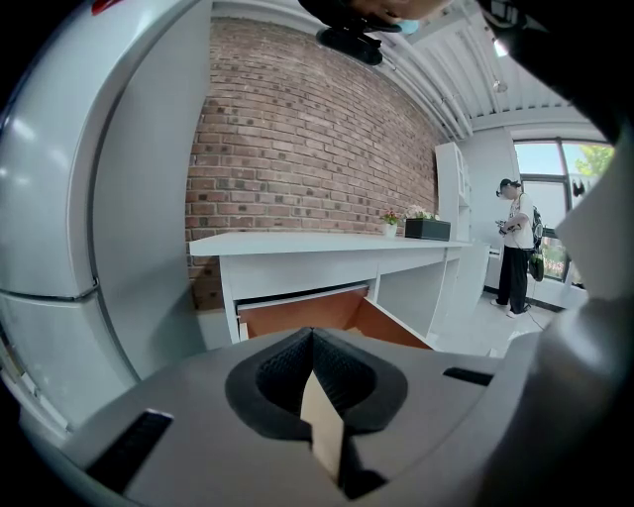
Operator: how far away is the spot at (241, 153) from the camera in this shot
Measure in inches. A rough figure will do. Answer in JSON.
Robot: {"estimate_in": 25}
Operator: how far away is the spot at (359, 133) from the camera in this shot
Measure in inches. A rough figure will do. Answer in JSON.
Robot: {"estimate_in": 36}
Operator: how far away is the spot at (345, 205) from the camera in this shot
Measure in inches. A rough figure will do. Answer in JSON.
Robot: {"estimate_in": 37}
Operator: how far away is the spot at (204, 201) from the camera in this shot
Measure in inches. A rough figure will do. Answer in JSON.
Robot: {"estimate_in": 23}
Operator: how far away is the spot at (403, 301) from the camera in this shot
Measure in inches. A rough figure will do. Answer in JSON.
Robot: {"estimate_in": 31}
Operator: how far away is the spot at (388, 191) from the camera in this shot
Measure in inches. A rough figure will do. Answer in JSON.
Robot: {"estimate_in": 45}
